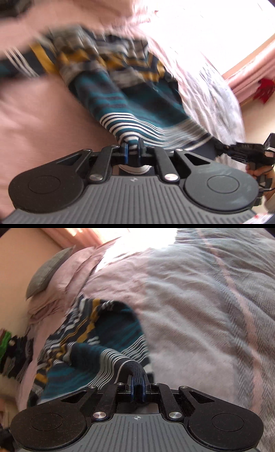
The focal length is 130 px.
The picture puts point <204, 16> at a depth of 151 centimetres.
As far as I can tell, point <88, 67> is 27 centimetres from the camera.
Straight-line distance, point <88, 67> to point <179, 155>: 27 centimetres.
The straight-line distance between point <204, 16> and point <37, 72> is 244 centimetres.
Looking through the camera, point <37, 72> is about 25 centimetres away.
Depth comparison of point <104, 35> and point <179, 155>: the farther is point <104, 35>.
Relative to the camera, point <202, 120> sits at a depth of 51 centimetres.
